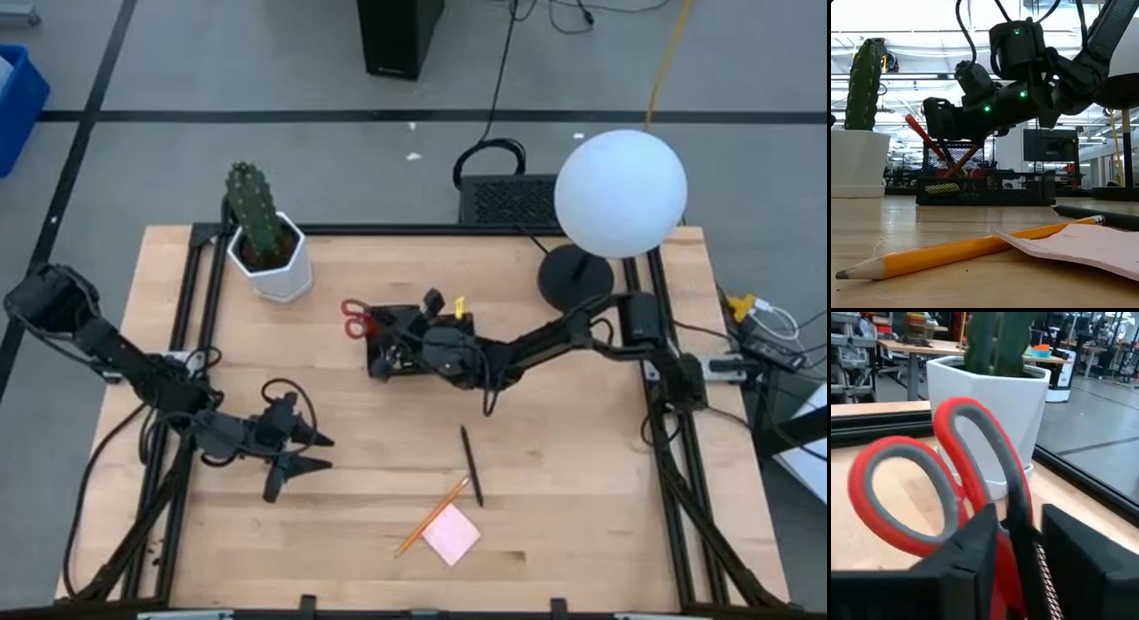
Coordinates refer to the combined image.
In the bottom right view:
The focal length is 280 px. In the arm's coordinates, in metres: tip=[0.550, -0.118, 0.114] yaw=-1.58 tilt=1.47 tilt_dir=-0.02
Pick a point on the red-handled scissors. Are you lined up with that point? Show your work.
Red-handled scissors: at (938, 474)
Spot straight below the gripper: (1018, 514)
Offset right in the picture ≈ -0.032 m
Offset up in the picture ≈ 0.006 m
Picture right, in the arm's axes = (cos(yaw), sin(yaw)) = (cos(-1.58), sin(-1.58)) = (-0.009, -1.000)
Picture up, in the arm's axes = (-sin(yaw), cos(yaw)) = (1.000, -0.009)
Move = offset right × picture right + offset up × picture up = -0.032 × (-0.009, -1.000) + 0.006 × (1.000, -0.009) = (0.006, 0.032) m
Target = tip + move = (0.550, -0.118) + (0.006, 0.032) = (0.556, -0.086) m
Distance to move = √(0.006² + 0.032²) = 0.033 m
Lined up (within 0.02 m)? 0.033 ≥ 0.02, so no
